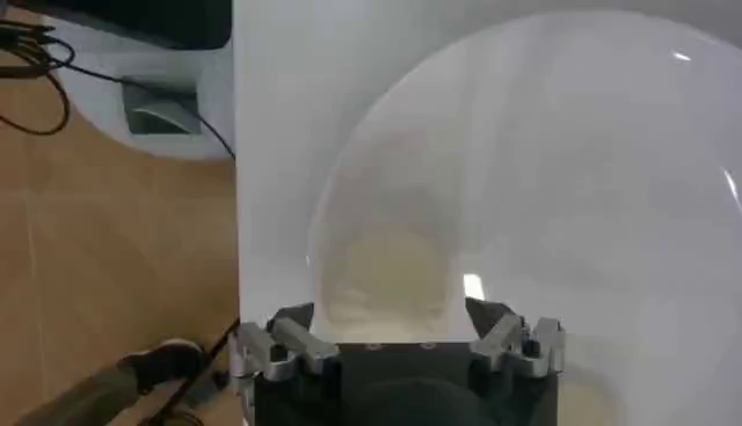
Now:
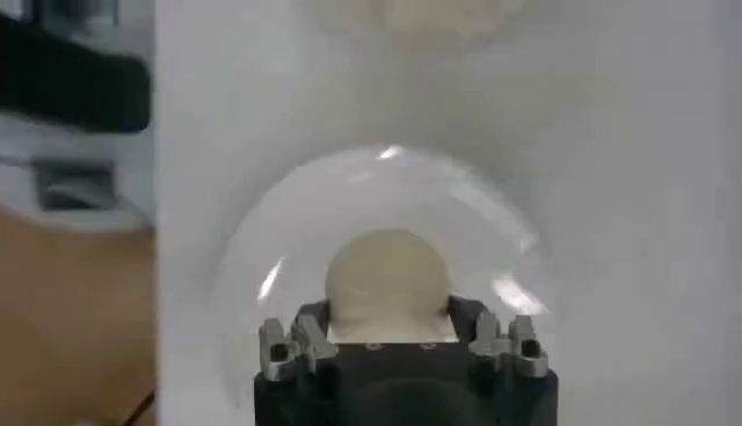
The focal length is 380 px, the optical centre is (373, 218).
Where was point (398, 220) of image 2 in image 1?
[568, 147]
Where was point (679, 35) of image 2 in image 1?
out of view
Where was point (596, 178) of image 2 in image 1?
out of view
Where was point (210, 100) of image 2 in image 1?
out of view
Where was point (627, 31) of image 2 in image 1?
out of view
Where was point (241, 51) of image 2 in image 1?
out of view
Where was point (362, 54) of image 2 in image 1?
out of view
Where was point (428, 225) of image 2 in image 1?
[615, 156]
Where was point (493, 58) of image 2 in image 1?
out of view
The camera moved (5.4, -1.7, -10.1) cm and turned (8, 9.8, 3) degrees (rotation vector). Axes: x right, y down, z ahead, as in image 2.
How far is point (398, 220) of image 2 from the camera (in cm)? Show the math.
Match in image 1: (568, 147)
Lens distortion: small
With the camera's turn undone = (568, 147) rotated by (-8, -9.8, -3) degrees = (487, 196)
Parallax in x = 487 − 398 = 89 px
Pixels from centre = 487 − 373 = 114 px
Depth = (focal length × move right − pixels from centre × move ahead) ÷ parallax = (380 × 5.4 − 114 × (-10.1)) ÷ 89 = (2052 − (-1151.4)) ÷ 89 = 3203.4 ÷ 89 = 36.0 cm
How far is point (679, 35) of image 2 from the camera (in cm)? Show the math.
Match in image 1: out of view, so can't triangulate
Depth by eye ≈ 38.1 cm
